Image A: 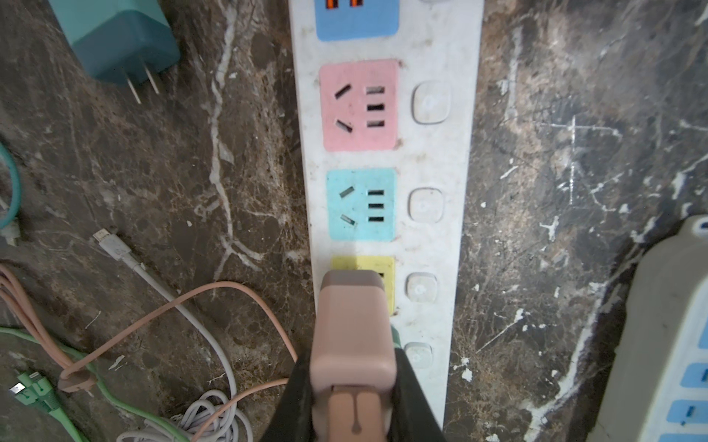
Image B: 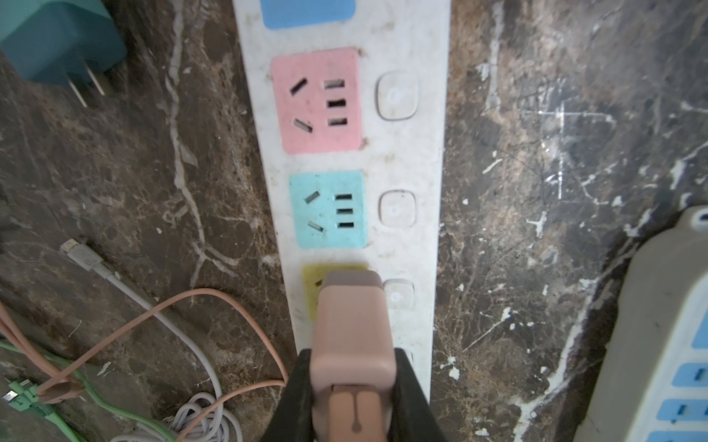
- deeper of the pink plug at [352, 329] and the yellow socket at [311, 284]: yellow socket
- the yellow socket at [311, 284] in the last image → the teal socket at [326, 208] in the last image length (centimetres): 4.0
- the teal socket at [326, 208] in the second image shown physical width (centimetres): 3.3
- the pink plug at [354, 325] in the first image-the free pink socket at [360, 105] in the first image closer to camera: pink plug
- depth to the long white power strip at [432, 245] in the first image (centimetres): 12.3
